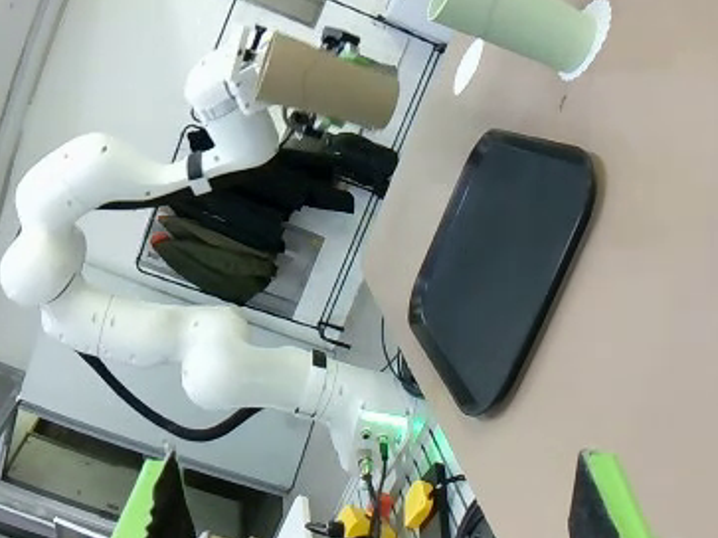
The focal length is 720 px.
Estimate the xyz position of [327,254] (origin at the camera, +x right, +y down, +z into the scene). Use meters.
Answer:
(-0.201, -0.094, 4.558)

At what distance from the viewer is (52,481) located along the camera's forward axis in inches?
165.89

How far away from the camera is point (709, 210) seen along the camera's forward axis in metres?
0.428

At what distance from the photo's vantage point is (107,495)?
431.7 centimetres

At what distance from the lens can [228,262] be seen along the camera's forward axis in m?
4.213

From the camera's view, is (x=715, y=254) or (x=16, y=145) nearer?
(x=715, y=254)

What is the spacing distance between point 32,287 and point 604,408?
2.819 ft

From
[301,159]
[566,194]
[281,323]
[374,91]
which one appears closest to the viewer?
[566,194]

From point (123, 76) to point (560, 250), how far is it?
4229 millimetres

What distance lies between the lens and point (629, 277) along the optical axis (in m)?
0.491

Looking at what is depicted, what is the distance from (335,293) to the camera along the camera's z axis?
4.621 m

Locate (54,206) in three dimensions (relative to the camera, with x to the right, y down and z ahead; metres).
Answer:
(-0.449, -0.091, 0.991)

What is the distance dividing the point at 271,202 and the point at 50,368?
182.4 cm

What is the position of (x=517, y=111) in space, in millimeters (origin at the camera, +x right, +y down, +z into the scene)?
(186, -184, 814)

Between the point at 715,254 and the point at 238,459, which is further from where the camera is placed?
the point at 238,459

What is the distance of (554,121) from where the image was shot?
2.314 feet

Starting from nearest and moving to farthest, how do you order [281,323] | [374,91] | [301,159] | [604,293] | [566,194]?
[604,293] < [566,194] < [374,91] < [301,159] < [281,323]

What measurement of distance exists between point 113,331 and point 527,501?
759 millimetres

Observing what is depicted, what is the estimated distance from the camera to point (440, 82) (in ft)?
3.931

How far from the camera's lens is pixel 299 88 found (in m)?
0.834

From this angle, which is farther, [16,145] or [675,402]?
[16,145]

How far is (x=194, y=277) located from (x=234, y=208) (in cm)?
47.8

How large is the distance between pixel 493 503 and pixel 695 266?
0.843ft
